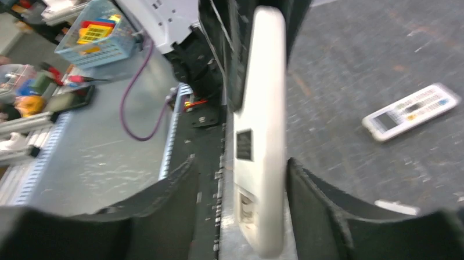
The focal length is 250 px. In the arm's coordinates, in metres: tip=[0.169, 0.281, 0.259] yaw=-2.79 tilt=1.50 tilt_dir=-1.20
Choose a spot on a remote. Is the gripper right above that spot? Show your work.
Remote: pixel (433, 101)
Going straight down, the gripper lands at: (242, 162)
Offset right in the image ≈ 0.234 m
Offset up in the image ≈ 0.186 m
Image right, in the arm's axes = (cos(yaw), sin(yaw)) = (cos(-2.79), sin(-2.79)) = (-0.939, -0.344)
Image up, in the arm's axes = (-sin(yaw), cos(yaw)) = (0.344, -0.939)
Move = offset right × image right + offset up × image up = 0.234 × (-0.939, -0.344) + 0.186 × (0.344, -0.939) = (-0.156, -0.255) m
Goal = tip + move = (0.169, 0.281) + (-0.156, -0.255) = (0.013, 0.026) m
Distance to move = √((-0.156)² + (-0.255)²) = 0.299 m
Lined up (within 0.02 m)? 0.299 ≥ 0.02, so no
